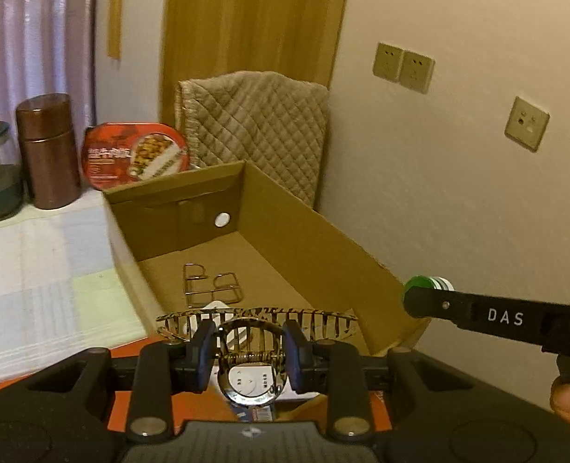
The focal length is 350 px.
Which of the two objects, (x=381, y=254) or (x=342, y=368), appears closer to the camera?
(x=342, y=368)

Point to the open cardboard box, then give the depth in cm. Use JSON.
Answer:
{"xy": [306, 245], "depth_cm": 44.9}

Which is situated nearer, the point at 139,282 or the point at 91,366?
the point at 91,366

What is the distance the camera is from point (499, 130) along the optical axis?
0.636 meters

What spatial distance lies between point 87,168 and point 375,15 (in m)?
0.795

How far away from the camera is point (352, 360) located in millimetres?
92

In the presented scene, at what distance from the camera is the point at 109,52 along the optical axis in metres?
0.867

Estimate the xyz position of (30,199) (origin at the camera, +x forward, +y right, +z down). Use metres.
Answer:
(0.530, -0.478, -0.066)

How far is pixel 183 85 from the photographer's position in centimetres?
65.4

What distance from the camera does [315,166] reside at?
98.2 centimetres

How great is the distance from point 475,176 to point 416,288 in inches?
24.76

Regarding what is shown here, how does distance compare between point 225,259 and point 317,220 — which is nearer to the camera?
point 317,220

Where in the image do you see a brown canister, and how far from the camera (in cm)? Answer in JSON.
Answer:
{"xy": [48, 152], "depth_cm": 48.8}

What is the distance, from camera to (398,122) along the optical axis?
83.9 centimetres

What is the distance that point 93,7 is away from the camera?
3.327 ft

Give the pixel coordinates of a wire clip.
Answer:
(211, 287)

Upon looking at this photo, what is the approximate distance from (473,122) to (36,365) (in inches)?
35.59

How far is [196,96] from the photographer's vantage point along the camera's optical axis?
0.674 m

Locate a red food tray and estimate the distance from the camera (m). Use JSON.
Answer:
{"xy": [137, 156], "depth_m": 0.599}

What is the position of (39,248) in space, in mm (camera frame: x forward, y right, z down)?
(456, -389, 24)

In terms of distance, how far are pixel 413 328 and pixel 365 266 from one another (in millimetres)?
94
